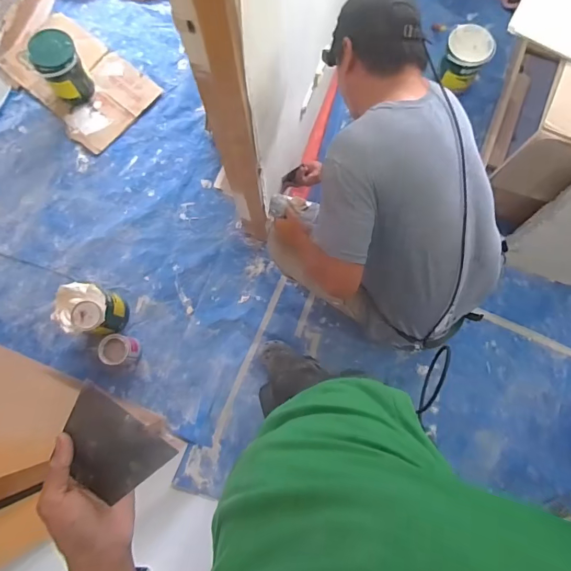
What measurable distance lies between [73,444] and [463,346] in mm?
1445

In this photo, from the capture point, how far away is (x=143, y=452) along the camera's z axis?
38.8 cm

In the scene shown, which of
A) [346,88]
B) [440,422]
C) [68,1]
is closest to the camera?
[346,88]

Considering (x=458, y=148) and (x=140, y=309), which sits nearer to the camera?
(x=458, y=148)

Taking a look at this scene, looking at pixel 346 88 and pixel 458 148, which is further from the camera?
pixel 346 88

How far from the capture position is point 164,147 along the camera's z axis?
1.77 m

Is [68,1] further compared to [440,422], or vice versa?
[68,1]

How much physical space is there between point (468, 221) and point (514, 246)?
79.9 centimetres

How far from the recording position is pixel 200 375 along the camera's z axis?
1.52 metres

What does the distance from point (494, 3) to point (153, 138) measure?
172.1cm

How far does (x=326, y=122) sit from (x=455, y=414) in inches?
50.96

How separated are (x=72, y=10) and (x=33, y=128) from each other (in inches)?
25.92

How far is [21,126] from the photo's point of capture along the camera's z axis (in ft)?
5.94

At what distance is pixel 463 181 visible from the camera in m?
0.83

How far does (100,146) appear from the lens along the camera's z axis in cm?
175.5

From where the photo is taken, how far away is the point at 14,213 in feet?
5.63

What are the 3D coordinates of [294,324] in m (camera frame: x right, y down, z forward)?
(0.033, 0.152, 1.560)

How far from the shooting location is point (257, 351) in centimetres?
152.5

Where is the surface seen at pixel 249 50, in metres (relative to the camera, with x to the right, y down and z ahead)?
(-0.063, -0.413, 0.712)

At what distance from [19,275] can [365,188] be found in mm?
1568

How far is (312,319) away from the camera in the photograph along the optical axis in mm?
1579

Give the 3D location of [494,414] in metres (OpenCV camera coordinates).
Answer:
(0.777, 0.479, 1.504)

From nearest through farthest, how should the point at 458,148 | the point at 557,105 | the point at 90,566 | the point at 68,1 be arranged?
the point at 90,566
the point at 458,148
the point at 557,105
the point at 68,1
